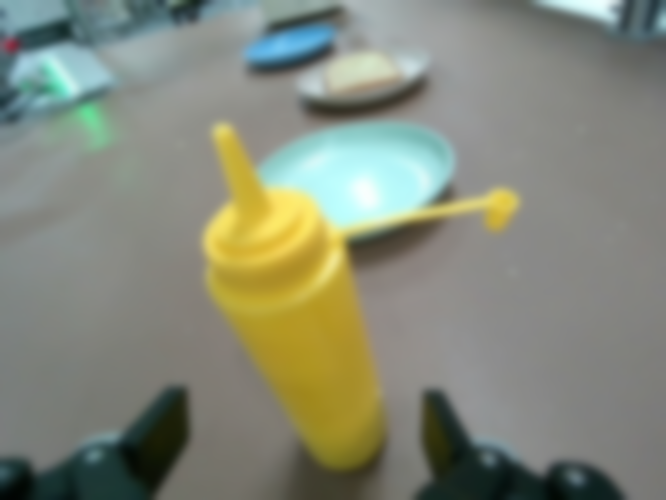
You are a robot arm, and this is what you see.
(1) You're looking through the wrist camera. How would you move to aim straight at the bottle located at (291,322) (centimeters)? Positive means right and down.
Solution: -0.3, -4.3
